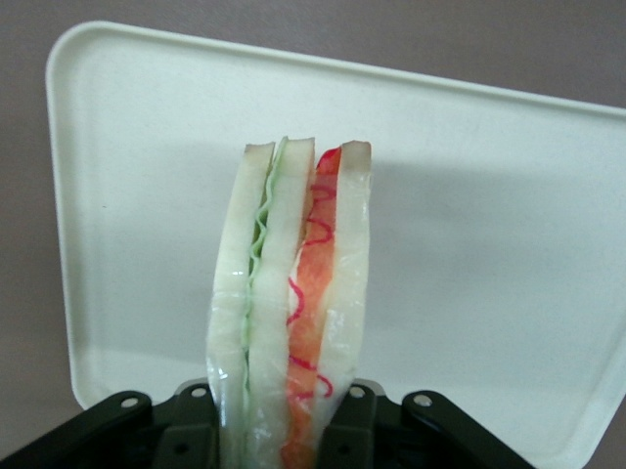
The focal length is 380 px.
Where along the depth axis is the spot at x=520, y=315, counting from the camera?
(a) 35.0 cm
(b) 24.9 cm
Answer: b
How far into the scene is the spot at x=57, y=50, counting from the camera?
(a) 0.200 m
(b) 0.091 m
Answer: a
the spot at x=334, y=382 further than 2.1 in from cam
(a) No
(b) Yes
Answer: b
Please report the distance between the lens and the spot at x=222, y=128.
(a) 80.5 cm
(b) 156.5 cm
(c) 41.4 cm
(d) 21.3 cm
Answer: d
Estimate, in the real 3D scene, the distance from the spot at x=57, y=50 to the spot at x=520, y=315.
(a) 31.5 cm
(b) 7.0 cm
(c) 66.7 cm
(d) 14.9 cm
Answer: a
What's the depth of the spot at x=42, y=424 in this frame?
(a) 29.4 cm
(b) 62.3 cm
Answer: a
